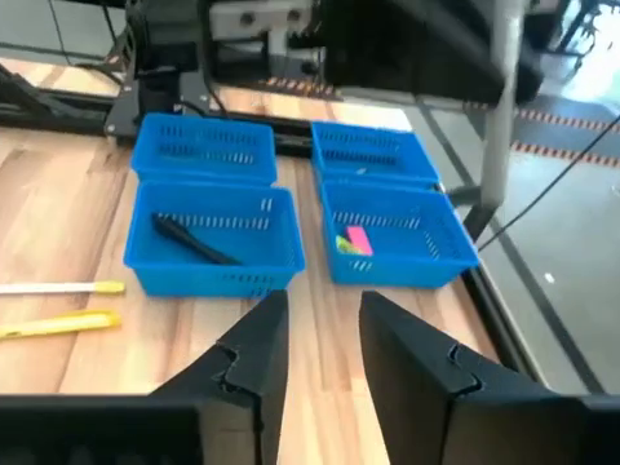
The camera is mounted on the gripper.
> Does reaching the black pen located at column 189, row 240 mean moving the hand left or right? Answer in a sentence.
The black pen located at column 189, row 240 lies to the gripper's left.
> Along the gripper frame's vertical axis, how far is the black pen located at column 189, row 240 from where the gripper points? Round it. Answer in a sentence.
The TCP, moving up or down in the end effector's frame to center on the black pen located at column 189, row 240, needs to go 0.10 metres down.
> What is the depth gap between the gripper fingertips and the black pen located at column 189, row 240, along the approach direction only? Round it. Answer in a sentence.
Along the tool axis, the black pen located at column 189, row 240 sits beyond the tool tip by 0.29 metres.
